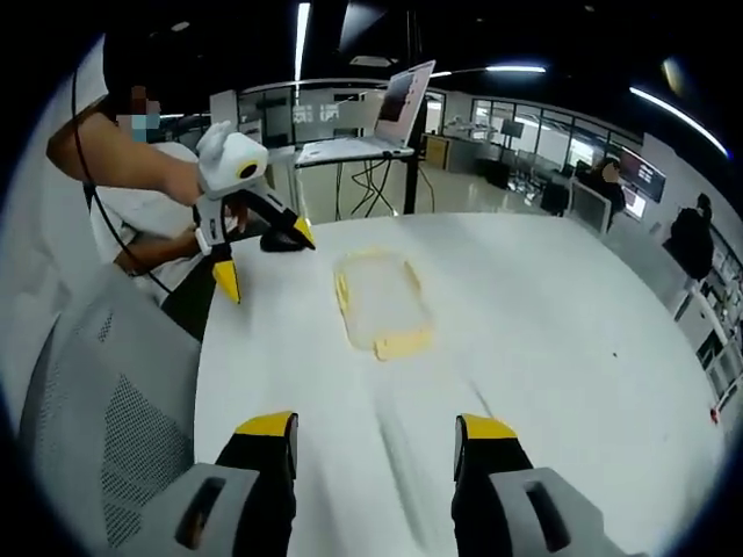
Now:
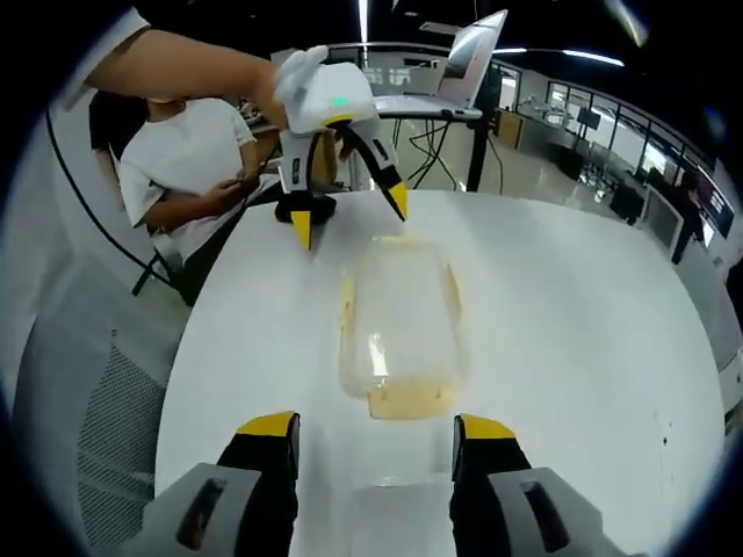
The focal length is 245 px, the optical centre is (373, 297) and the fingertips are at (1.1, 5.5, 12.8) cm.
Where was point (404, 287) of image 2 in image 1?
[378, 281]
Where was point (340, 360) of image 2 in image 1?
[346, 329]
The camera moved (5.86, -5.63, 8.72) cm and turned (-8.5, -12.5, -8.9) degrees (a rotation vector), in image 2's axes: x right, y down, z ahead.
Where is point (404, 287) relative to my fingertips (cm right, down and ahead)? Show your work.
Same point in image 1: (378, 281)
Lens distortion: small
With the camera's turn undone = (378, 281) rotated by (8.5, 12.5, 8.9) degrees = (439, 248)
Disparity in y = 248 - 287 = -39 px
Pixels from centre = 248 - 297 = -49 px
Depth = (focal length * move down - pixels from centre * move ahead) / disparity = (245 * (-5.63) - (-49) * 8.72) / (-39) = (-1379.35 - (-427.28)) / (-39) = -952.07 / (-39) = 24.4 cm
Right of the camera = (x - centre x) * depth / focal length = (404 - 373) * 24.4 / 245 = 3.1 cm
Down from the camera = (y - centre y) * depth / focal length = (287 - 297) * 24.4 / 245 = -1.0 cm
From the fingertips = (right, down, depth) - fingertips = (3.1, -1.0, 24.4) - (1.1, 5.5, 12.8) = (2.0, -6.5, 11.6) cm
Between the fingers? no
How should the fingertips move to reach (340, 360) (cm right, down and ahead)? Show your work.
Same point in image 1: (346, 329)
Lens distortion: small
With the camera's turn undone = (346, 329) rotated by (8.5, 12.5, 8.9) degrees = (398, 292)
Disparity in y = 292 - 360 = -68 px
Pixels from centre = 292 - 297 = -5 px
Depth = (focal length * move down - pixels from centre * move ahead) / disparity = (245 * (-5.63) - (-5) * 8.72) / (-68) = (-1379.35 - (-43.6)) / (-68) = -1335.75 / (-68) = 19.6 cm
Right of the camera = (x - centre x) * depth / focal length = (340 - 373) * 19.6 / 245 = -2.6 cm
Down from the camera = (y - centre y) * depth / focal length = (360 - 297) * 19.6 / 245 = 5.0 cm
From the fingertips = (right, down, depth) - fingertips = (-2.6, 5.0, 19.6) - (1.1, 5.5, 12.8) = (-3.7, -0.5, 6.8) cm
Between the fingers? no
